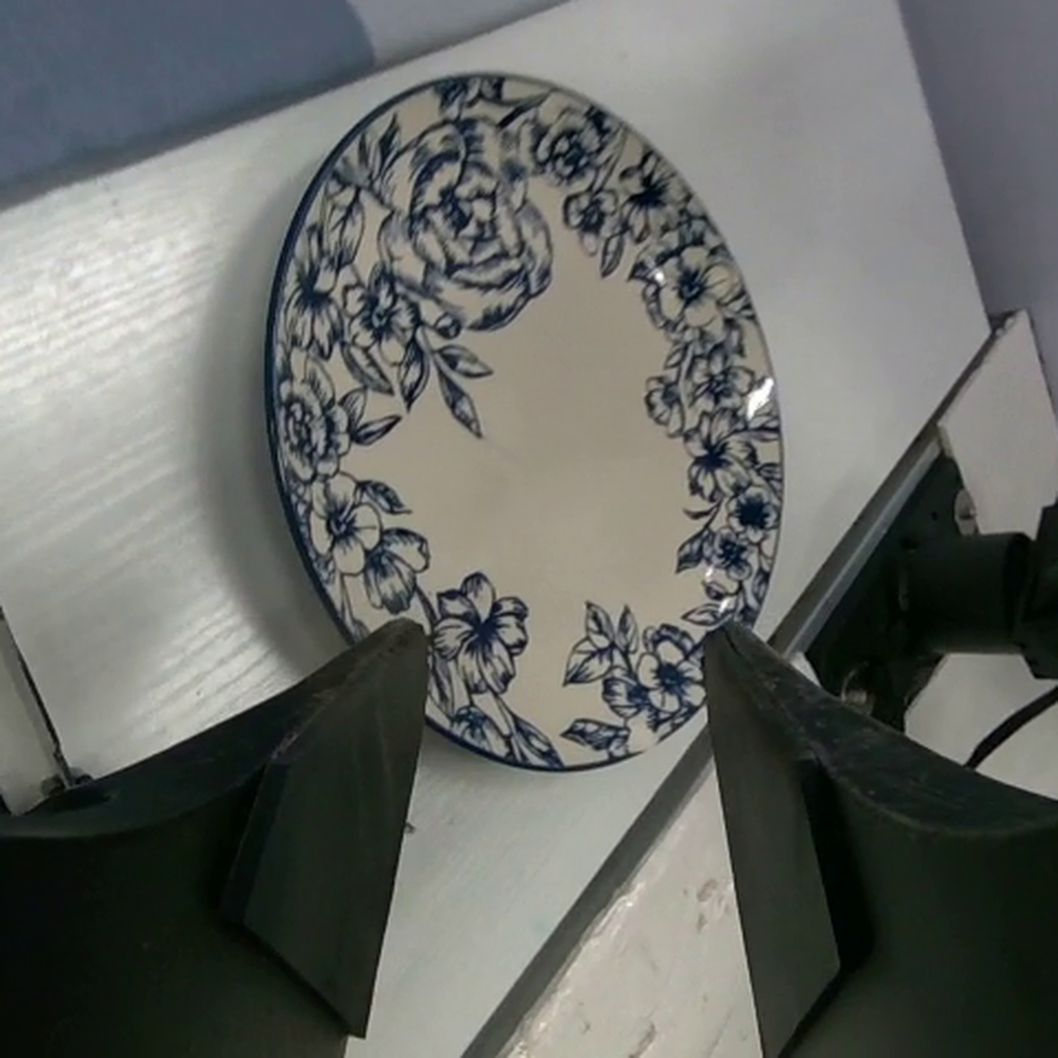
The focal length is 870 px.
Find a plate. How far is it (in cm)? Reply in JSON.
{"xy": [521, 408], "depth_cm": 27.5}
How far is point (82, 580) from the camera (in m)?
0.190
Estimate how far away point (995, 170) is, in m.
0.596
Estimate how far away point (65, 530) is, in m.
0.188
